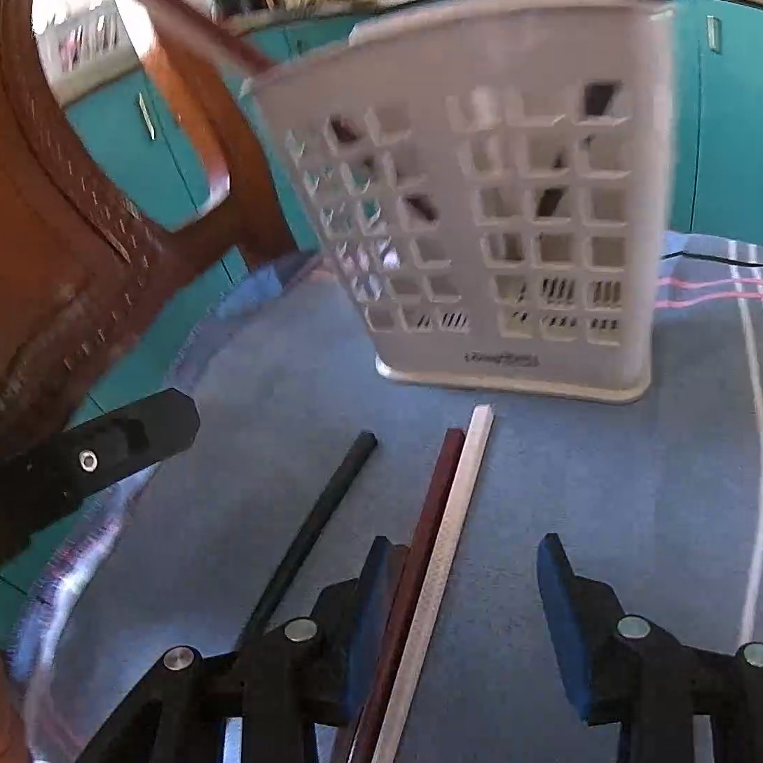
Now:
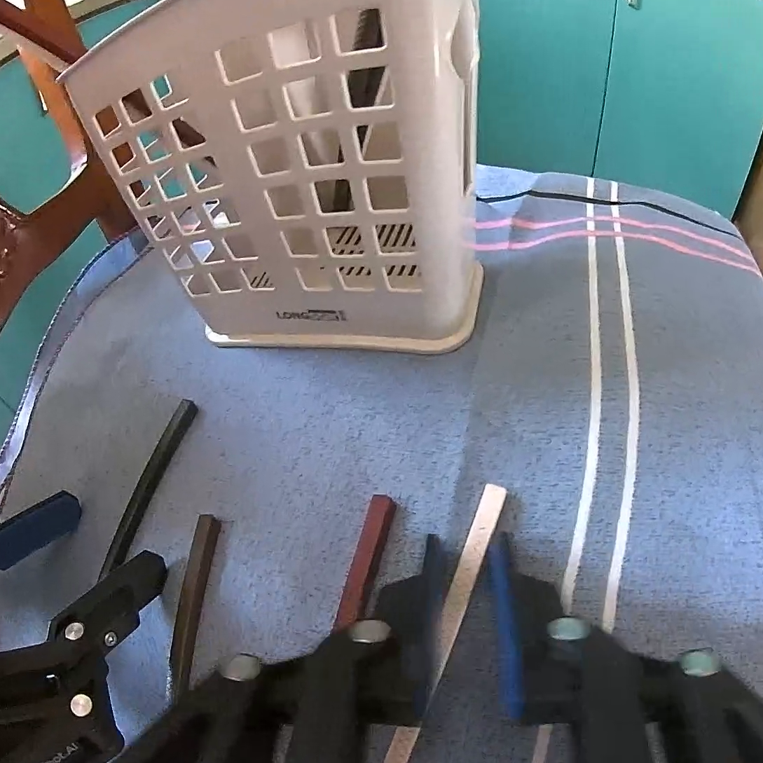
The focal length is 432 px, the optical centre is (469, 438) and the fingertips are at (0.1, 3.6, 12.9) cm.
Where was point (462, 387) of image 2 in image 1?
[647, 434]
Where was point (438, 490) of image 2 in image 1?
[637, 526]
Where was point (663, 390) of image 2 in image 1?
out of view
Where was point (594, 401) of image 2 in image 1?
out of view
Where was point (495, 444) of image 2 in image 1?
[683, 486]
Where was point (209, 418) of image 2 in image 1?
[388, 451]
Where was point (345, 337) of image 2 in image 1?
[532, 382]
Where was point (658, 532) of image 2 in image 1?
out of view
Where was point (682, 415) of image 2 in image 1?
out of view
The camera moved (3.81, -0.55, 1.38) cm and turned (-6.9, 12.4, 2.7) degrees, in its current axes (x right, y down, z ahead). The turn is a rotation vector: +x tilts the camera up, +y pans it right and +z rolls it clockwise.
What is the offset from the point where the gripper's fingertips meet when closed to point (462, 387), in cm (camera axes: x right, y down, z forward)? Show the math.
In image 1: (647, 434)
Lens distortion: too large to triangulate
Depth ≈ 16.1 cm
Right of the camera = (x − centre x) × depth / focal length = (462 − 469) × 16.1 / 432 = -0.3 cm
Down from the camera = (y − centre y) × depth / focal length = (387 − 438) × 16.1 / 432 = -1.9 cm
From the fingertips = (right, down, depth) − fingertips = (-0.3, -1.9, 16.1) − (0.1, 3.6, 12.9) = (-0.4, -5.5, 3.2) cm
Between the fingers? no
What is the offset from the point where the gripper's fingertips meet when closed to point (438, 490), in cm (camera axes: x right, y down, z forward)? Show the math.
In image 1: (637, 526)
Lens distortion: too large to triangulate
Depth ≈ 13.9 cm
Right of the camera = (x − centre x) × depth / focal length = (438 − 469) × 13.9 / 432 = -1.0 cm
Down from the camera = (y − centre y) × depth / focal length = (490 − 438) × 13.9 / 432 = 1.7 cm
From the fingertips = (right, down, depth) − fingertips = (-1.0, 1.7, 13.9) − (0.1, 3.6, 12.9) = (-1.1, -1.9, 1.0) cm
Between the fingers? maybe
